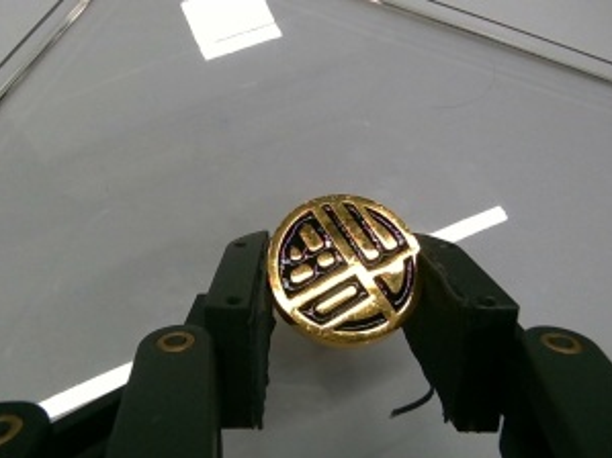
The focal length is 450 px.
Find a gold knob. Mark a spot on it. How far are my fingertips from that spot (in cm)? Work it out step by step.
Where the fingertips would meet: pixel (338, 275), depth ~ 11.4 cm
Gold knob: pixel (344, 270), depth ~ 8.8 cm
Ahead = object depth - fingertip depth = 8.8 - 11.4 = -2.6 cm
Right of the fingertips ~ -0.1 cm
Down from the fingertips ~ -0.2 cm
Total distance = sqrt(ahead**2 + right**2 + down**2) = sqrt((-2.6)**2 + (-0.1)**2 + (-0.2)**2) = 2.6 cm
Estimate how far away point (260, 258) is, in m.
0.091
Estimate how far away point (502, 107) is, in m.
0.159
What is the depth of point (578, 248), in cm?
13.9
